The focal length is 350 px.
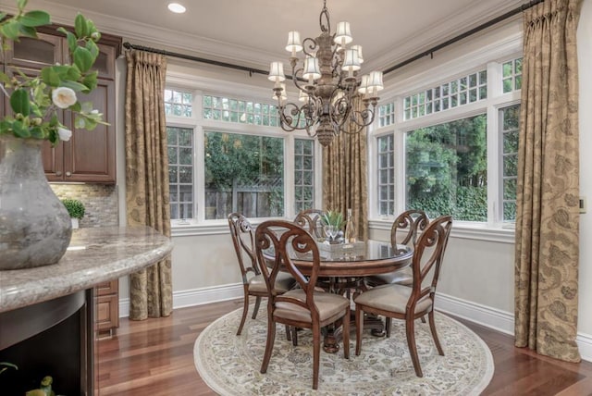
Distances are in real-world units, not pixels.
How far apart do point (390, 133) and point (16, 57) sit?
3.88 meters

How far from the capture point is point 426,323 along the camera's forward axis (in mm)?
3244

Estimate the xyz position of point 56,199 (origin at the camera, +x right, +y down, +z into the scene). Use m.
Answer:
(-0.59, 0.00, 0.86)

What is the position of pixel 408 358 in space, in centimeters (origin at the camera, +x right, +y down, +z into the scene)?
(83, 118, 257)

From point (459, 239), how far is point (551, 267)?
3.19 feet

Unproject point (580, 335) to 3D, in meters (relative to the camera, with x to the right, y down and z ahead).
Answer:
(2.13, 1.03, 2.61)

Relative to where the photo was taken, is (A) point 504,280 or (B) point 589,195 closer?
(B) point 589,195

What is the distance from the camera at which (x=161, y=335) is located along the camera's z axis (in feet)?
10.2

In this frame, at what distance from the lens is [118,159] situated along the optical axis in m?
3.60

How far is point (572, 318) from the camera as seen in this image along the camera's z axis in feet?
8.31

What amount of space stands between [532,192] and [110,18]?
13.7ft

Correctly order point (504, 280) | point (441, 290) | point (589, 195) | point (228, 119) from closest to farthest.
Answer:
point (589, 195), point (504, 280), point (441, 290), point (228, 119)

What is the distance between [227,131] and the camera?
173 inches

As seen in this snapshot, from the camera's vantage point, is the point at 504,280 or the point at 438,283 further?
the point at 438,283

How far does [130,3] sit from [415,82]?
3027 mm

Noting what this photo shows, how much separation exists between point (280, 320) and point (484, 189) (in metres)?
2.42

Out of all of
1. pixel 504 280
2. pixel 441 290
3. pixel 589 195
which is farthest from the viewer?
pixel 441 290

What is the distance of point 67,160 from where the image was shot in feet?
10.2

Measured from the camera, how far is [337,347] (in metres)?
2.70

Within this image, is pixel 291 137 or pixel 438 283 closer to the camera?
pixel 438 283

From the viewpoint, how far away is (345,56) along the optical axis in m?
2.55

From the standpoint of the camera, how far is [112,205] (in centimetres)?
356

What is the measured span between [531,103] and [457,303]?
1.98m
